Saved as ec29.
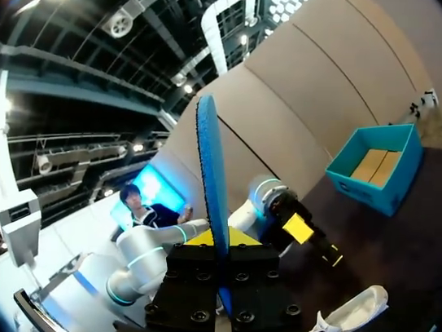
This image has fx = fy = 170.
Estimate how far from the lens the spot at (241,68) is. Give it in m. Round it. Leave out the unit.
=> 1.7
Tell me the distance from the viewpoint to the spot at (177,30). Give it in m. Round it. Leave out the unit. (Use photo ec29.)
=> 3.6
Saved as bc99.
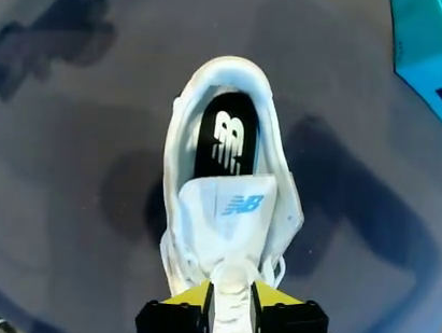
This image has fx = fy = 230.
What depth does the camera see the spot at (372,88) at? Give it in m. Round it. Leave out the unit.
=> 0.3
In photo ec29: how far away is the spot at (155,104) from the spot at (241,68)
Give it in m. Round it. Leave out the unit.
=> 5.0
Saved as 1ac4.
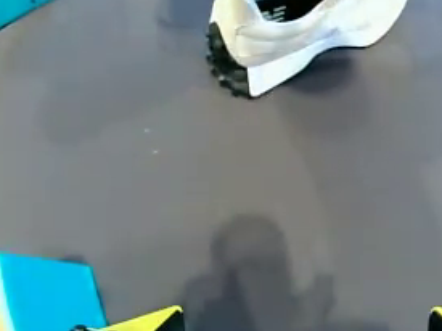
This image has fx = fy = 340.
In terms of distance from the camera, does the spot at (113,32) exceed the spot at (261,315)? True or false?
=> True
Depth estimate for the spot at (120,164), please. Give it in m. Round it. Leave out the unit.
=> 0.4
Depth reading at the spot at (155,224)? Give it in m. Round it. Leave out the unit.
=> 0.3
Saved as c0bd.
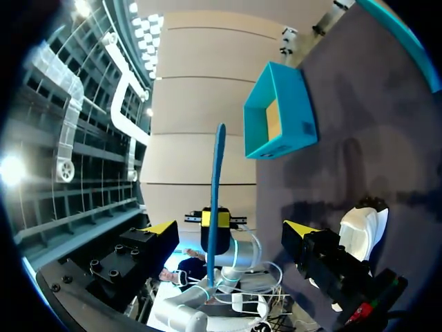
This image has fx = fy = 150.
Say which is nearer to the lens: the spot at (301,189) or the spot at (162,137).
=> spot at (301,189)
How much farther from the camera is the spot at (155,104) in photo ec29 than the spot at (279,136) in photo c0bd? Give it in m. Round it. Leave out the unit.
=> 5.4
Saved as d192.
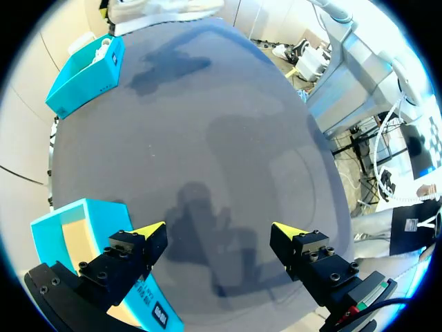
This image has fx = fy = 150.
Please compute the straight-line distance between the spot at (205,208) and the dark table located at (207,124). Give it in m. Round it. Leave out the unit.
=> 0.2
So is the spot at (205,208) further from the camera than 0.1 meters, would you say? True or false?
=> True
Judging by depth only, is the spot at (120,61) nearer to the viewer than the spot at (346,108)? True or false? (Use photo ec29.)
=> False
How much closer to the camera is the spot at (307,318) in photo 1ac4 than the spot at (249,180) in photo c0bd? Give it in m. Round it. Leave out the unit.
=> 1.5
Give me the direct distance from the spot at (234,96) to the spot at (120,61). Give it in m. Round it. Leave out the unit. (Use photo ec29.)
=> 3.8
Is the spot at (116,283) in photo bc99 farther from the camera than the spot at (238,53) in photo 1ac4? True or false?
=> False
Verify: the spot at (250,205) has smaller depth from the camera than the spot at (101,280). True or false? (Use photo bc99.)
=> True
